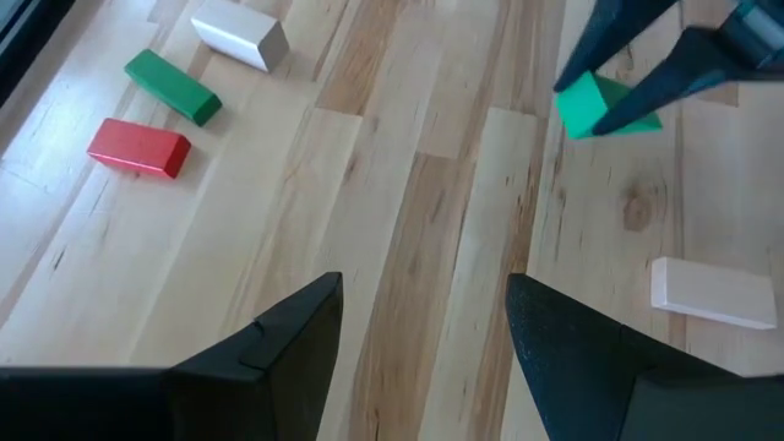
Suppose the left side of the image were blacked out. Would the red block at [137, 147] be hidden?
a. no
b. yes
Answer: b.
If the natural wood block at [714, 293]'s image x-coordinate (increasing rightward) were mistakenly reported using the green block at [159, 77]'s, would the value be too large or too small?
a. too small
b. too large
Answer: a.
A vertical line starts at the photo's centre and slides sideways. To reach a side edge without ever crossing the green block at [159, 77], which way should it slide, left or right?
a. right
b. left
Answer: a.
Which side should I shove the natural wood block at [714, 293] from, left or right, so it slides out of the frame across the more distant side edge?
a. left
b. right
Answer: b.
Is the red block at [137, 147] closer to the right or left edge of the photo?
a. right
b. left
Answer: b.
